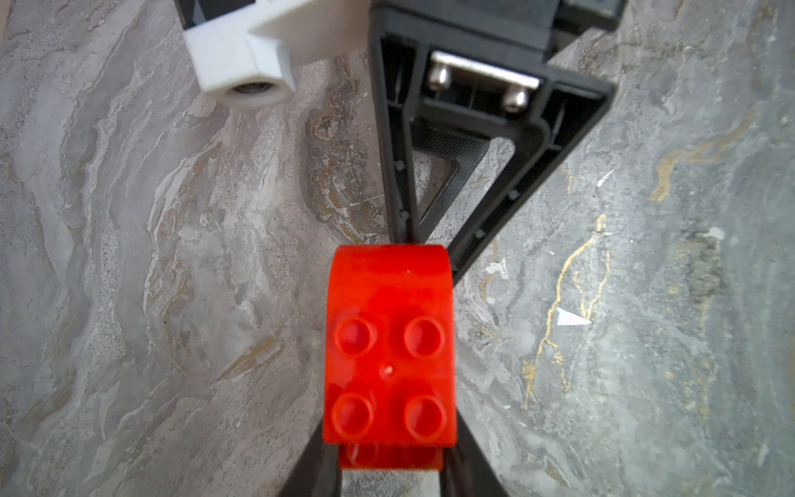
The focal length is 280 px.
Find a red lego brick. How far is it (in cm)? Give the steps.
Position in the image: (390, 361)
Edge pixels: (326, 346), (453, 346)
Apparent span = 453 - 326 = 127 px
Actual span ~ 3.1 cm
Depth = focal length * actual span / apparent span = 280 * 3.1 / 127 = 6.8 cm
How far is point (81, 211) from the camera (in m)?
0.216
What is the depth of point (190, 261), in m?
0.200
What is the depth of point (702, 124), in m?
0.167
